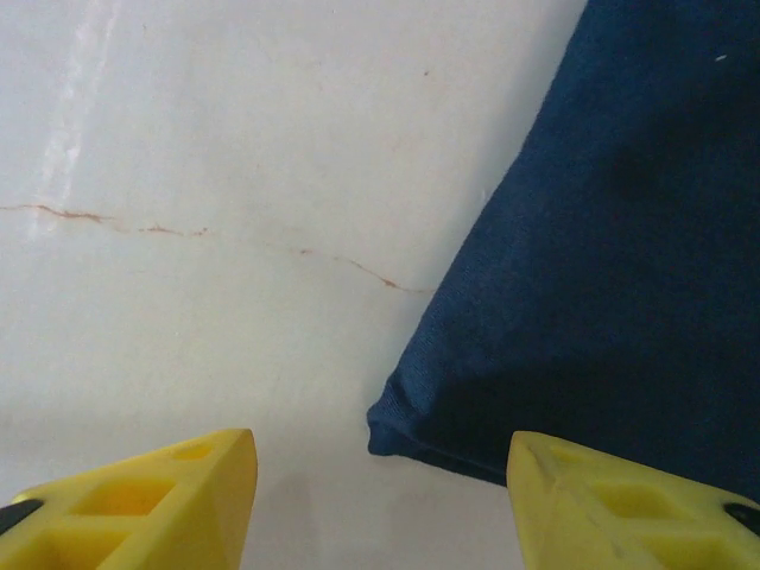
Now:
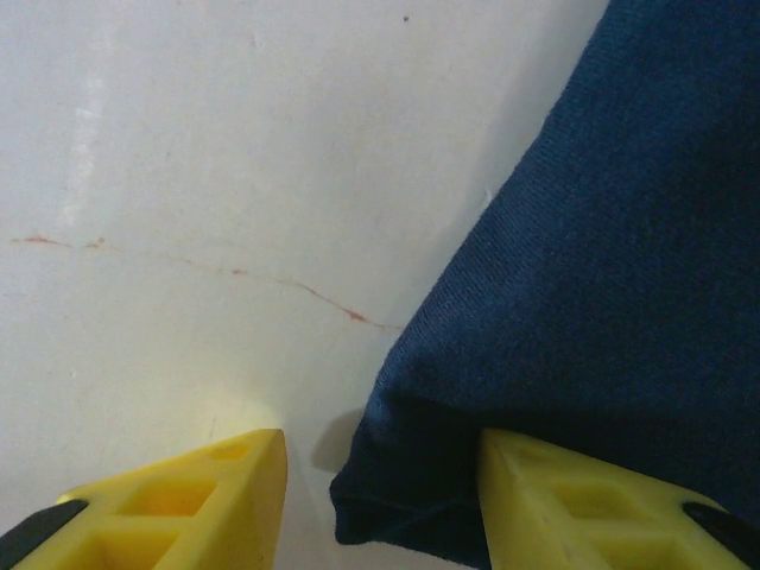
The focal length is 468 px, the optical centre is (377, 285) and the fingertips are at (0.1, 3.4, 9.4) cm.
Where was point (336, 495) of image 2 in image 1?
[371, 418]
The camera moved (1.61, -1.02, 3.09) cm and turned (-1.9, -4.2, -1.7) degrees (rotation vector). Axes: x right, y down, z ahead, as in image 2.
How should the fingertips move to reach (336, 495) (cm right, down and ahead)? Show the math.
Same point in image 1: (371, 418)
Lens distortion: small
With the camera's turn undone = (371, 418) rotated by (1.9, 4.2, 1.7) degrees = (402, 402)
Disparity in y = 402 - 495 = -93 px
Pixels from centre = 402 - 285 = 117 px
Depth = (focal length × move down - pixels from centre × move ahead) / disparity = (468 × (-1.02) - 117 × 3.09) / (-93) = (-477.36 - 361.53) / (-93) = -838.89 / (-93) = 9.0 cm
Right of the camera = (x - centre x) × depth / focal length = (336 - 377) × 9.0 / 468 = -0.8 cm
Down from the camera = (y - centre y) × depth / focal length = (495 - 285) × 9.0 / 468 = 4.0 cm
Offset = (right, down, depth) - fingertips = (-0.8, 4.0, 9.0) - (0.1, 3.4, 9.4) = (-0.9, 0.6, -0.4) cm
Between the fingers? yes
